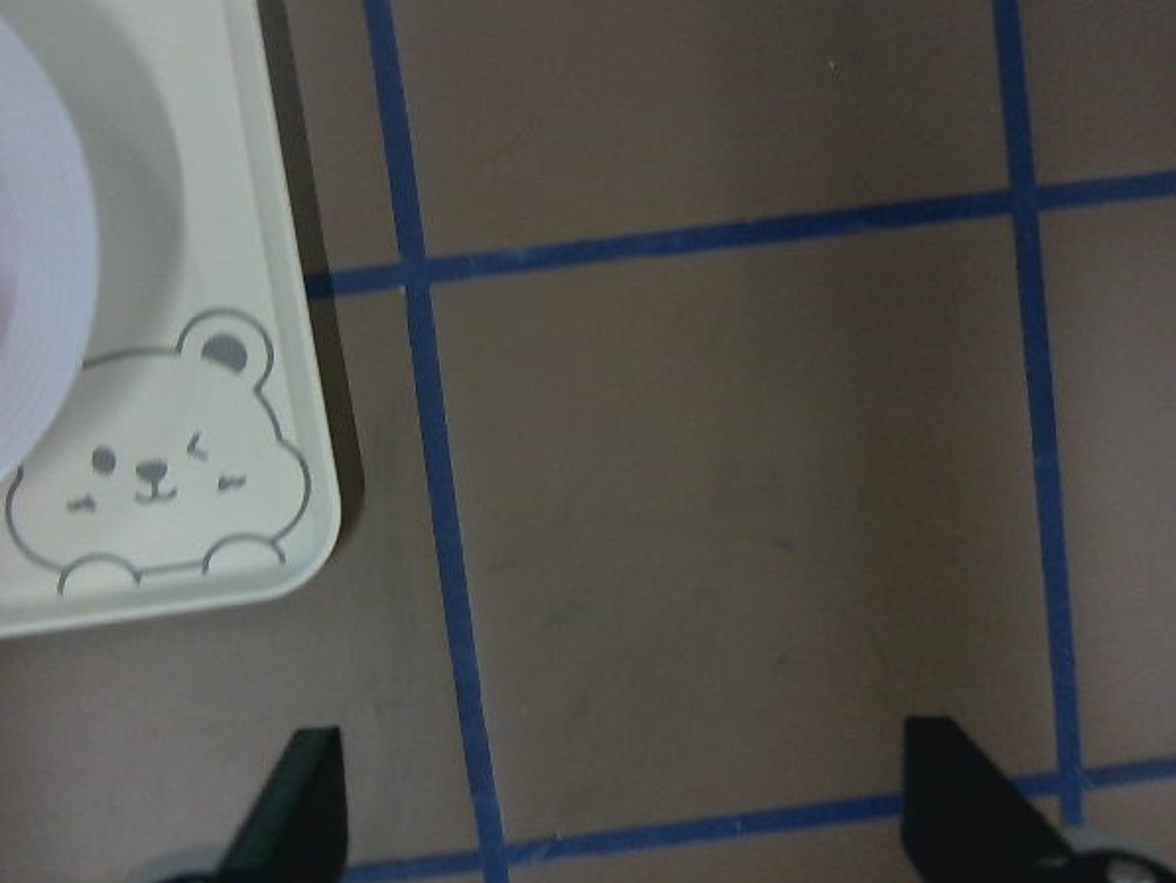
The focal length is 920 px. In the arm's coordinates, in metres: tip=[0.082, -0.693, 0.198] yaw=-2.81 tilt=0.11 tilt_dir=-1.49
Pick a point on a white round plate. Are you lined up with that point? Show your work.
White round plate: pixel (4, 196)
Where the gripper would land: (569, 555)
Offset right in the picture ≈ -0.207 m
Offset up in the picture ≈ 0.142 m
Picture right, in the arm's axes = (cos(yaw), sin(yaw)) = (cos(-2.81), sin(-2.81)) = (-0.946, -0.326)
Picture up, in the arm's axes = (-sin(yaw), cos(yaw)) = (0.326, -0.946)
Move = offset right × picture right + offset up × picture up = -0.207 × (-0.946, -0.326) + 0.142 × (0.326, -0.946) = (0.242, -0.067) m
Goal = tip + move = (0.082, -0.693) + (0.242, -0.067) = (0.324, -0.760) m
Length of the move = √(0.242² + (-0.067)²) = 0.251 m
Lined up (within 0.02 m)? 0.251 ≥ 0.02, so no
